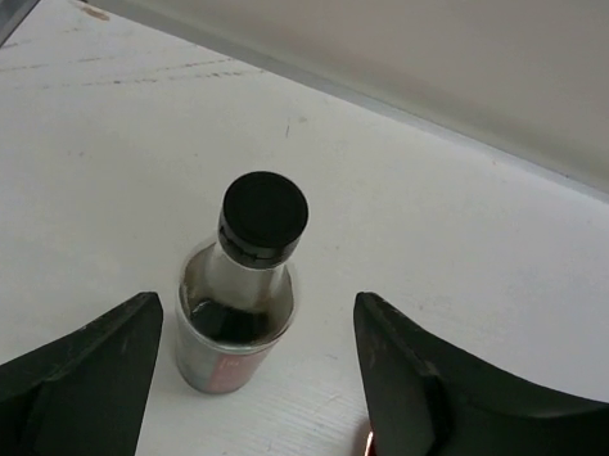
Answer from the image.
Prompt: How far left or right of the fingertips is the short bottle?
Response: 11 mm to the left

Prompt: Determine the axial distance between the fingertips and the short bottle.
Response: 46 mm

